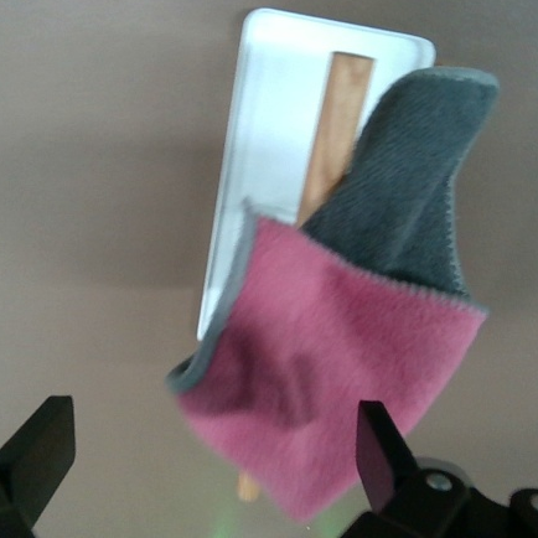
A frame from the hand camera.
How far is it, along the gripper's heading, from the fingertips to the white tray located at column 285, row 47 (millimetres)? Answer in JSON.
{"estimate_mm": 117}

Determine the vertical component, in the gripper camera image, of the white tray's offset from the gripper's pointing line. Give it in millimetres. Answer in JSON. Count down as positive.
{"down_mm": -163}

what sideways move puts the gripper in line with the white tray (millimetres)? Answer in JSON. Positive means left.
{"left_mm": -32}

